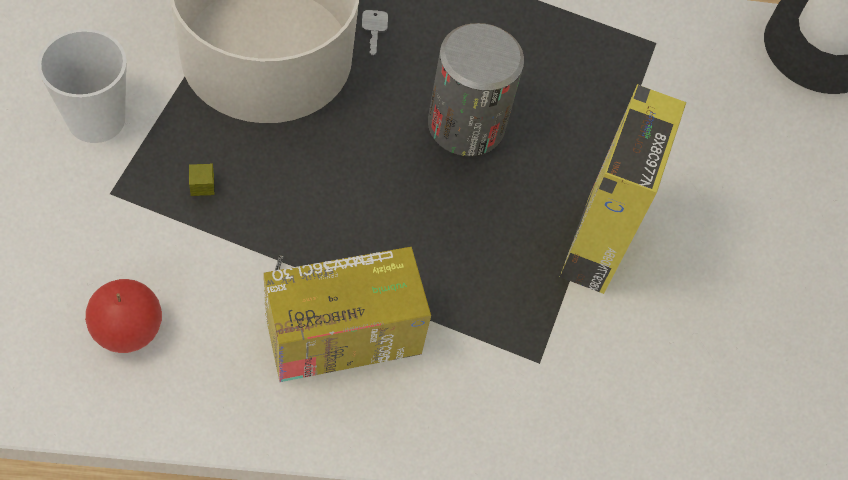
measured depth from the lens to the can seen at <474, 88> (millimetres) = 981
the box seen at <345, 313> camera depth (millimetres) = 896
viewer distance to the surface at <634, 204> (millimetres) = 892
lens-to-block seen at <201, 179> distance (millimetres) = 1008
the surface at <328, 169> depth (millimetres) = 1051
